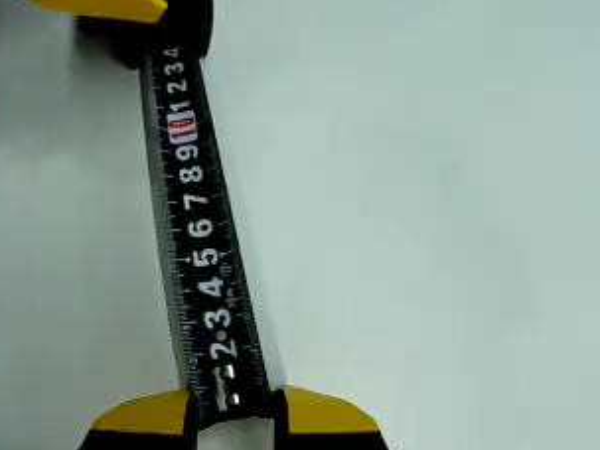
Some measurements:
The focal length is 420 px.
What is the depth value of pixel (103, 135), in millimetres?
Roughly 157 millimetres from the viewpoint.

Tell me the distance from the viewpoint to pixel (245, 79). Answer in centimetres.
Somewhere near 17.4 centimetres.

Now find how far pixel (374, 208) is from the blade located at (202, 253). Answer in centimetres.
Close to 6.9 centimetres.

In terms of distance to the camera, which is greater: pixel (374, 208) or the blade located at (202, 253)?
That would be pixel (374, 208).

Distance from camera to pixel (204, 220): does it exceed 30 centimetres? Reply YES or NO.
NO

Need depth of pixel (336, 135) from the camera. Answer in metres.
It's roughly 0.168 metres from the lens.

